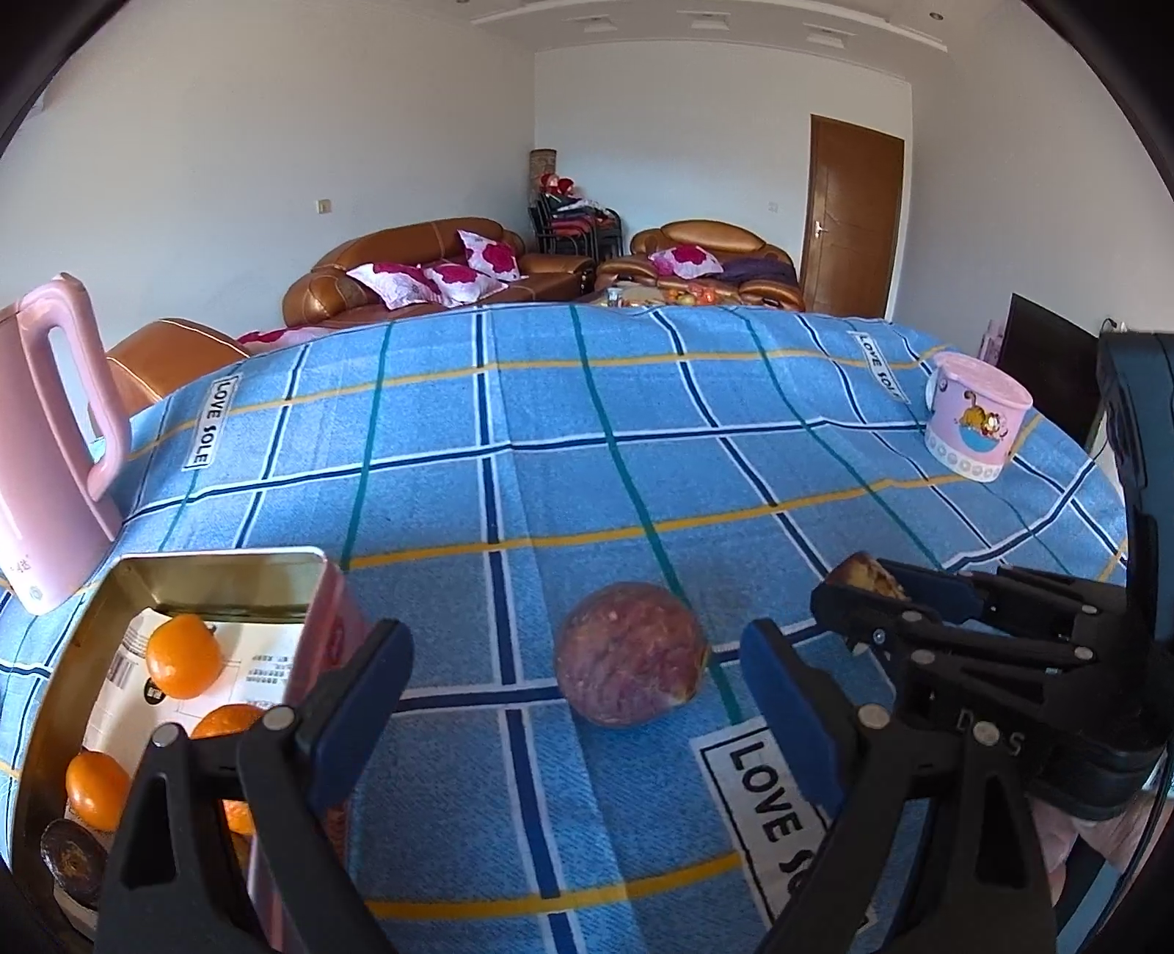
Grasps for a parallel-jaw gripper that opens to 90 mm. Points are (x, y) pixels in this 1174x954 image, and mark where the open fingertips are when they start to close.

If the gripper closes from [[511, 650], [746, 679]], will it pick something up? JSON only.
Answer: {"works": true}

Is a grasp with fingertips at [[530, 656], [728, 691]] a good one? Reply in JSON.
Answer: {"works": true}

